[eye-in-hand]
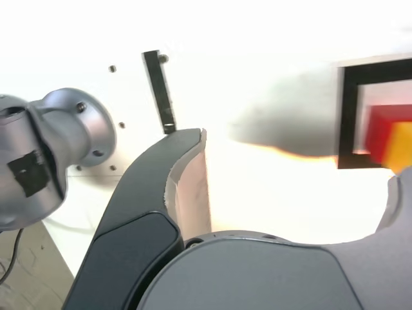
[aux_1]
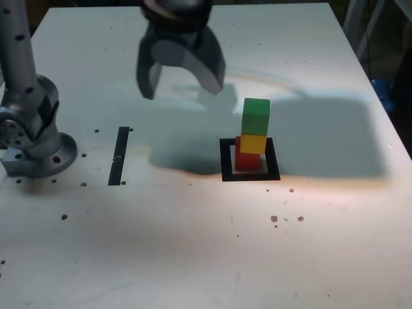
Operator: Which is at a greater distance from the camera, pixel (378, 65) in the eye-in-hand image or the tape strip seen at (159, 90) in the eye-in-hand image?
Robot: the tape strip seen at (159, 90) in the eye-in-hand image
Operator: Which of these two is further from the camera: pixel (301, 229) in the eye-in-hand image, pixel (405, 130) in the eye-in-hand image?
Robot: pixel (301, 229) in the eye-in-hand image
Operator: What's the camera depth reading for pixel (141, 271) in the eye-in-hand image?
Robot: 60 mm
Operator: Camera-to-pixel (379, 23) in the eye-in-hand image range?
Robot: 204 mm
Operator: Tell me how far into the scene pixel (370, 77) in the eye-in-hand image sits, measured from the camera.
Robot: 223 mm
